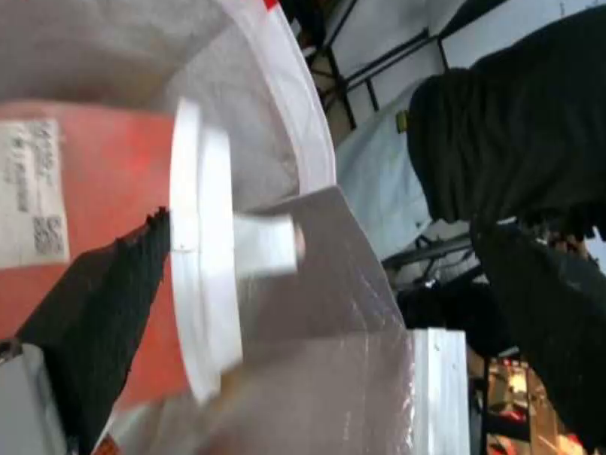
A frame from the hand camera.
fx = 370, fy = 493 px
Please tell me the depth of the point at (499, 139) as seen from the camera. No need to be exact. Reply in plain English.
Along the camera's viewing axis, the point at (499, 139) is 84 centimeters out.
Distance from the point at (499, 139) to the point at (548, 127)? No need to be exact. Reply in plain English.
The segment joining the point at (548, 127) and the point at (499, 139) has a length of 9 centimeters.
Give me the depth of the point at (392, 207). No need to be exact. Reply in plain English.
The camera sees the point at (392, 207) at a depth of 98 centimeters.
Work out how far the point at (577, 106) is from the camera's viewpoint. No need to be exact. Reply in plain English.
Along the camera's viewing axis, the point at (577, 106) is 75 centimeters out.
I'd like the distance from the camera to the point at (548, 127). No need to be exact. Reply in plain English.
The distance between the lens and the point at (548, 127) is 78 centimeters.
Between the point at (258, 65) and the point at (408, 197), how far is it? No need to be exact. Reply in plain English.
The distance of the point at (408, 197) from the point at (258, 65) is about 80 centimeters.
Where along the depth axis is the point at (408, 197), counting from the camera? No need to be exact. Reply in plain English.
Seen from the camera, the point at (408, 197) lies at a depth of 96 centimeters.
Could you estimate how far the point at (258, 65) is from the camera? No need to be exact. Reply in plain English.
From the lens, the point at (258, 65) is about 22 centimeters away.
